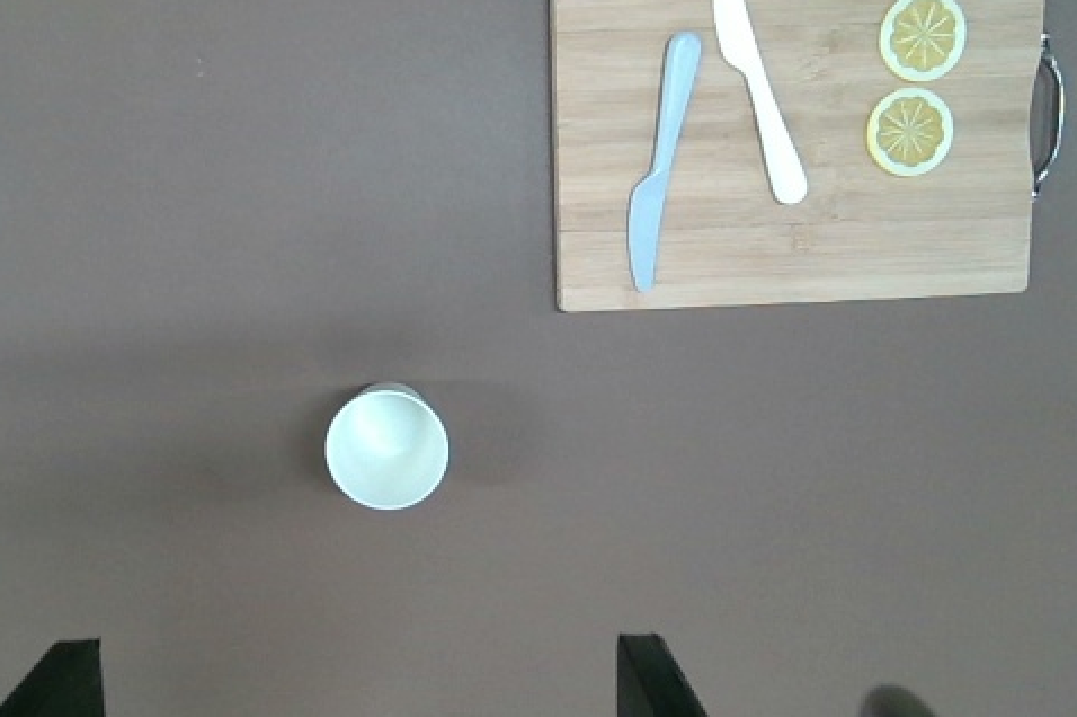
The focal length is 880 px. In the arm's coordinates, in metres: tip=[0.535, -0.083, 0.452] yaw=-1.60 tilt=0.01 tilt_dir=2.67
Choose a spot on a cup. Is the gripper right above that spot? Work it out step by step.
Cup: at (384, 436)
Going straight down, the gripper lands at: (400, 334)
Gap right in the image ≈ -0.011 m
Gap up in the image ≈ -0.067 m
Image right, in the arm's axes = (cos(yaw), sin(yaw)) = (cos(-1.60), sin(-1.60)) = (-0.029, -1.000)
Image up, in the arm's axes = (-sin(yaw), cos(yaw)) = (1.000, -0.029)
Move = gap right · image right + gap up · image up = -0.011 · (-0.029, -1.000) + (-0.067) · (1.000, -0.029) = (-0.067, 0.013) m
Target = tip + move = (0.535, -0.083) + (-0.067, 0.013) = (0.468, -0.070) m
Length of the move = √((-0.067)² + 0.013²) = 0.068 m
Lined up (within 0.02 m)? 0.068 ≥ 0.02, so no
